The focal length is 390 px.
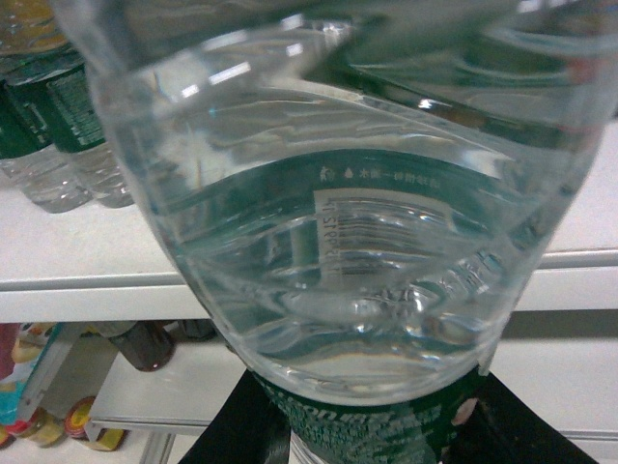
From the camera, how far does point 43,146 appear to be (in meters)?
0.311

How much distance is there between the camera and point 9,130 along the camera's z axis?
0.293m

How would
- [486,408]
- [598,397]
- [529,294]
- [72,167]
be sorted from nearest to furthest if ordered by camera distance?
1. [486,408]
2. [529,294]
3. [72,167]
4. [598,397]

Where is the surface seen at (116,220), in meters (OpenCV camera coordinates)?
(-0.172, -0.017, 0.326)

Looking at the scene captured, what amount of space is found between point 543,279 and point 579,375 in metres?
0.331

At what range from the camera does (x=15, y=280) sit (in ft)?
0.962

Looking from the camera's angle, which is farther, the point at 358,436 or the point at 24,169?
the point at 24,169

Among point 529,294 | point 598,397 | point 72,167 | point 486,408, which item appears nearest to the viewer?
point 486,408

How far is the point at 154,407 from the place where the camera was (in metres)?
0.525

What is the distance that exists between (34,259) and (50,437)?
623 mm

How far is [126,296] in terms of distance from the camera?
275mm

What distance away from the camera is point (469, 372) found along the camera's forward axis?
0.071m

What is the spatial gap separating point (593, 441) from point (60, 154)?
59.2cm

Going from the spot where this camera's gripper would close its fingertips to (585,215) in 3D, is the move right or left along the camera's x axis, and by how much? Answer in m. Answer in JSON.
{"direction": "right", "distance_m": 0.155}

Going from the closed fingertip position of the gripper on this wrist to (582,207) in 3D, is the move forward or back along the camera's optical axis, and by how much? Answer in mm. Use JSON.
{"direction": "forward", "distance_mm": 137}

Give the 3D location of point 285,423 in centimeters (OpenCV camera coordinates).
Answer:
(-0.6, 3.4, 7.2)

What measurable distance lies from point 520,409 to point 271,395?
44mm

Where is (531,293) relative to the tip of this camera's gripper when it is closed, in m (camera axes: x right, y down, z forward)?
(0.117, 0.008, 0.125)

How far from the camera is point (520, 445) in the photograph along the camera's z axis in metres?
0.060

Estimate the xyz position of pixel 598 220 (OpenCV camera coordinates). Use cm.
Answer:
(16.9, -1.2, 23.1)

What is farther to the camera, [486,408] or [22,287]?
[22,287]

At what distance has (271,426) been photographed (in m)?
0.067

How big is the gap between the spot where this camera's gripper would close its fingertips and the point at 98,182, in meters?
0.299

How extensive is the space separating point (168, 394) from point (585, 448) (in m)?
0.511

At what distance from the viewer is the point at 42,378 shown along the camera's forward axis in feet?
1.694

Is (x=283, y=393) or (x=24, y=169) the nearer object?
(x=283, y=393)

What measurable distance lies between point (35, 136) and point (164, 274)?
16.5cm
